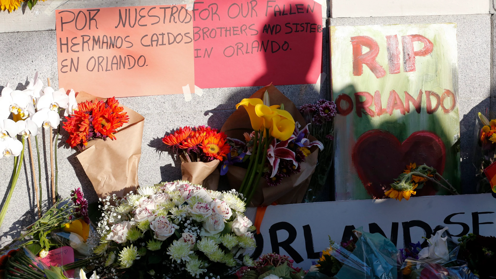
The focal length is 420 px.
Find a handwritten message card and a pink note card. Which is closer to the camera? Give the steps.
Handwritten message card: pixel (126, 50), depth ≈ 149.9 cm
Pink note card: pixel (60, 258), depth ≈ 126.8 cm
Comparison: 126.8 < 149.9
Closer: pink note card
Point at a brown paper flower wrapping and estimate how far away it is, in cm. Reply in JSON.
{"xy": [288, 183], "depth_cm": 139.8}
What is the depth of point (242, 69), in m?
1.527
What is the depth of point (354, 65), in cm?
151.6
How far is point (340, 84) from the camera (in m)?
1.517
